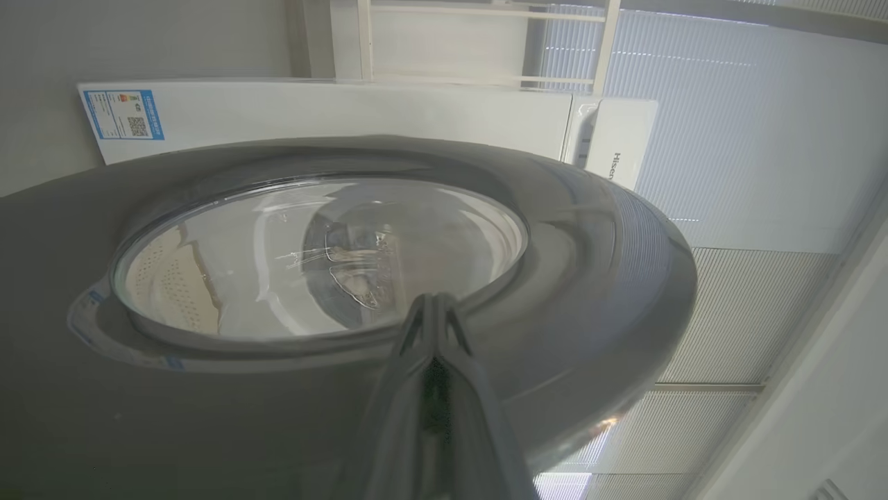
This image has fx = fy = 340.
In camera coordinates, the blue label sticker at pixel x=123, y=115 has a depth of 0.467 metres.
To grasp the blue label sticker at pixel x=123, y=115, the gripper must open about 0.071 metres.
